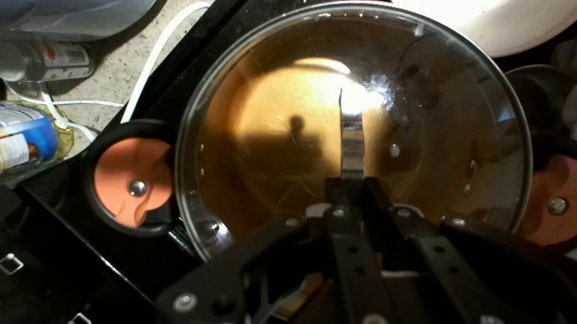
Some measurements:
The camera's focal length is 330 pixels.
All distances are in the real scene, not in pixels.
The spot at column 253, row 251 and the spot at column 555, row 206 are 0.215 m apart.
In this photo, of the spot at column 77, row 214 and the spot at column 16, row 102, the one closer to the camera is the spot at column 77, row 214.
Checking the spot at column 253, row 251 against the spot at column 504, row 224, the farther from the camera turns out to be the spot at column 504, row 224.
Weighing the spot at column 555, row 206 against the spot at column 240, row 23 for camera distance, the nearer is the spot at column 555, row 206.
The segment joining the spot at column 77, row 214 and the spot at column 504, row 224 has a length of 0.402 m.
